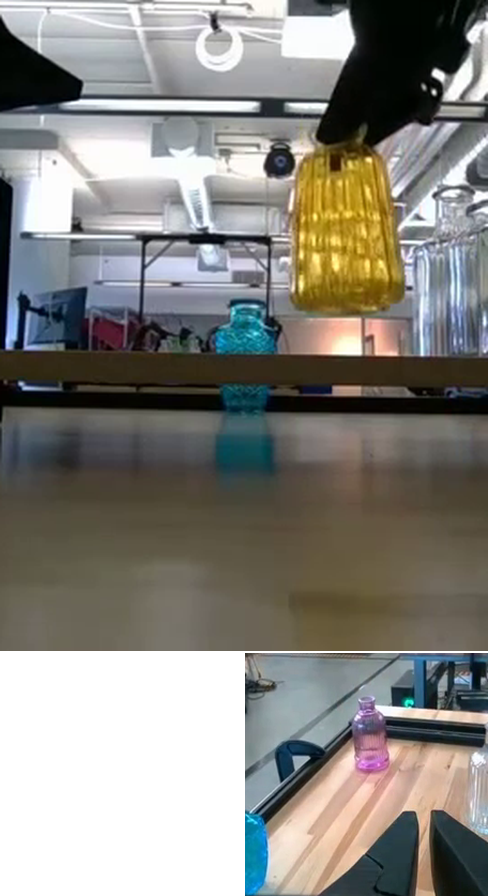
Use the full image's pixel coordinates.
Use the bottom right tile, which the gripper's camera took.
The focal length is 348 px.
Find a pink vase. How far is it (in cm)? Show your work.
Position in the image: (369, 737)
Opposite edges: (366, 696), (373, 772)
Apparent span = √((373 − 366)² + (772 − 696)²) = 76 px
Real span ≈ 13.7 cm
Distance from the camera = focal length × real span / apparent span = 348 × 13.7 / 76 = 62.7 cm
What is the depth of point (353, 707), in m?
3.67
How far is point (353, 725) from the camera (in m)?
0.63
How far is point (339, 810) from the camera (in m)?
0.54
